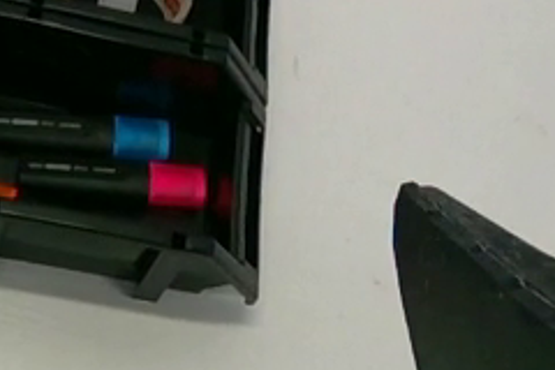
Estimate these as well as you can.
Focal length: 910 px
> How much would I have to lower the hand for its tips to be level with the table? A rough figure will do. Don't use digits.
Three hundred thirty-one millimetres.
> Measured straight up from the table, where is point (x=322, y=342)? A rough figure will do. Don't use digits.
Zero millimetres.
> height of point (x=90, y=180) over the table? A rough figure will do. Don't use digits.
Seventeen millimetres.
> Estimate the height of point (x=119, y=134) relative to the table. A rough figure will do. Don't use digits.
Eighteen millimetres.
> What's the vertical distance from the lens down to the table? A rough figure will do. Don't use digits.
Four hundred sixty-four millimetres.
